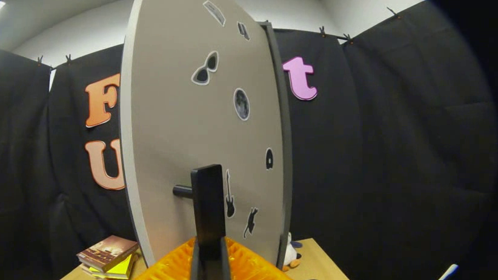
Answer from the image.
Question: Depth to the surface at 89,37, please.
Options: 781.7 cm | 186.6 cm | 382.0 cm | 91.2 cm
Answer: 91.2 cm

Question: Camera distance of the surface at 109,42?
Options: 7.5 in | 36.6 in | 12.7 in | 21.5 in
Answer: 36.6 in

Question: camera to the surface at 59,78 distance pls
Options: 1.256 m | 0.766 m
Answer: 0.766 m

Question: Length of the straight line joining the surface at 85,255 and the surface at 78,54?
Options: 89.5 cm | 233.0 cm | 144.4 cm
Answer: 144.4 cm

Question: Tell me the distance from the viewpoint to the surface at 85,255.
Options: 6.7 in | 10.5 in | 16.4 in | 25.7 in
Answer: 16.4 in

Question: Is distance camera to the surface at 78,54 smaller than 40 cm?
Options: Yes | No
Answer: No

